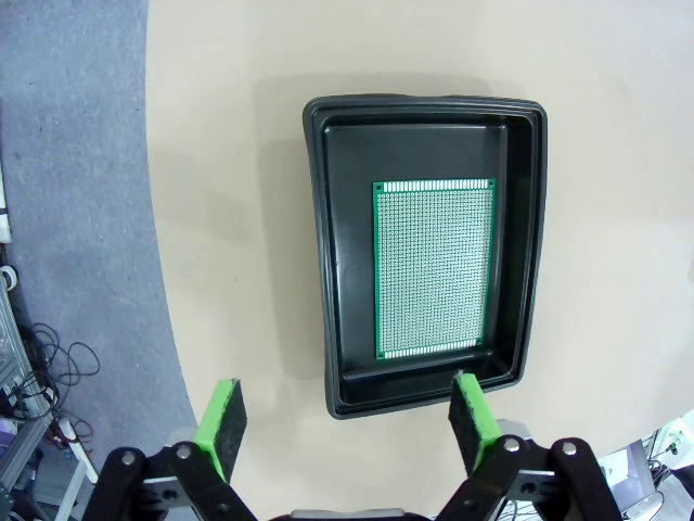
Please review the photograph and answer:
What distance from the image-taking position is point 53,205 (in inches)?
36.78

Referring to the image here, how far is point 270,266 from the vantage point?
0.23 m

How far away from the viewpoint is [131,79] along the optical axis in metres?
0.87

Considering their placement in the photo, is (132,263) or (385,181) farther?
(132,263)

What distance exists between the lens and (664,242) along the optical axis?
0.28 meters

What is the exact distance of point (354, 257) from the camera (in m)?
0.23

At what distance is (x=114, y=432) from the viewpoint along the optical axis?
49.20 inches

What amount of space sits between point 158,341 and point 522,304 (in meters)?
1.18

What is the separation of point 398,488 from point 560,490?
10.98 inches

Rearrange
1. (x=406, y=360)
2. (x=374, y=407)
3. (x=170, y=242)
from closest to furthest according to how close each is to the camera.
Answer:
(x=170, y=242) < (x=374, y=407) < (x=406, y=360)

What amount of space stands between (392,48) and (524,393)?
286mm

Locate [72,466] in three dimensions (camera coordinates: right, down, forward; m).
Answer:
(-1.250, 0.911, 1.288)

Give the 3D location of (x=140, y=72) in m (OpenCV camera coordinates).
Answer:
(-0.561, -0.526, 0.865)

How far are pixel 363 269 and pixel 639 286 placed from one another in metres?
0.26

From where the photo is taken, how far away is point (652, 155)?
24.6cm

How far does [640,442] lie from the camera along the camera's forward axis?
0.59 meters

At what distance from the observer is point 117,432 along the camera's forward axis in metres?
1.25

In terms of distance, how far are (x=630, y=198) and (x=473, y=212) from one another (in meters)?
0.15

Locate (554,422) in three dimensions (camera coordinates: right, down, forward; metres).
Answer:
(0.205, 0.154, 0.325)

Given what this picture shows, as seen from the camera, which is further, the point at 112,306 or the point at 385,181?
the point at 112,306

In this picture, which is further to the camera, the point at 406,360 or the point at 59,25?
the point at 59,25

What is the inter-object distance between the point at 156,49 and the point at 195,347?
0.612ft

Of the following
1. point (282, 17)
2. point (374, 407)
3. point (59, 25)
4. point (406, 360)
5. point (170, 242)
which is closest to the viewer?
point (282, 17)
